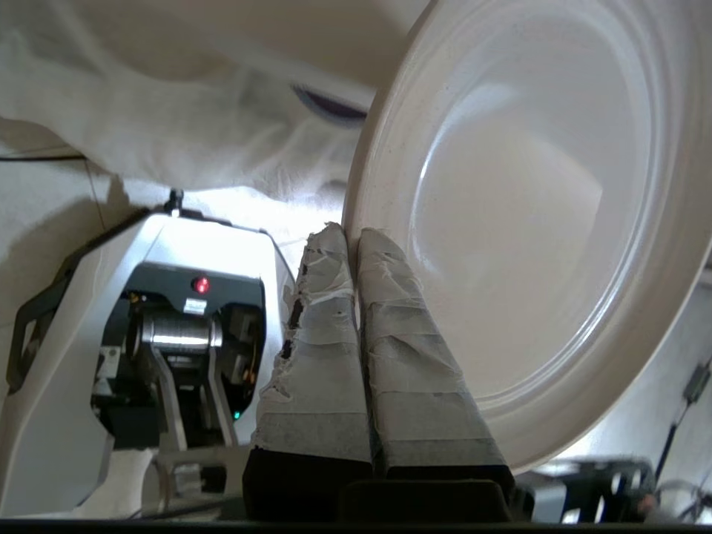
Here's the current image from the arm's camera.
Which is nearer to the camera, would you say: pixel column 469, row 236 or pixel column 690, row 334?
Pixel column 469, row 236
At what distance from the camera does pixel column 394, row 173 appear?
15.8 centimetres
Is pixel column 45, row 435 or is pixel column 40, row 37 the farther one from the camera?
Pixel column 45, row 435
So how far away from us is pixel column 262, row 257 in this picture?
94.6 centimetres
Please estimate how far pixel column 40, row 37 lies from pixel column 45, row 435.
63.8 centimetres
